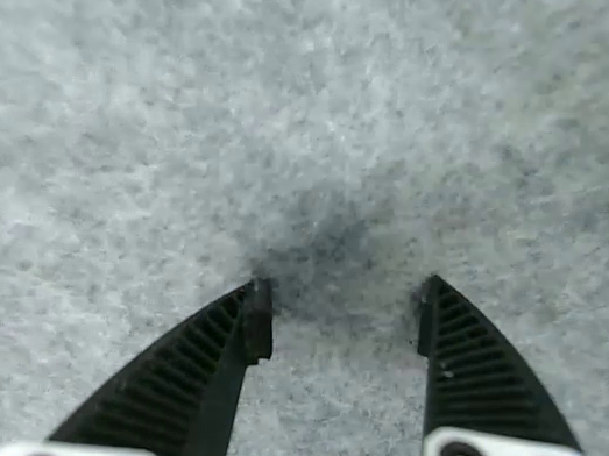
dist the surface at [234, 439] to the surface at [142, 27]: 10.8 cm
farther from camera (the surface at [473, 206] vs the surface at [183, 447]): the surface at [473, 206]
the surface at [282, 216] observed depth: 11.5 cm
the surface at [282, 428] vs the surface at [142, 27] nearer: the surface at [142, 27]
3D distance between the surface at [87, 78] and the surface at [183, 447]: 6.8 cm
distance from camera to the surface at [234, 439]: 14.7 cm
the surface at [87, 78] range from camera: 9.9 cm
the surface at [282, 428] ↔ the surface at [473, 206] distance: 7.8 cm
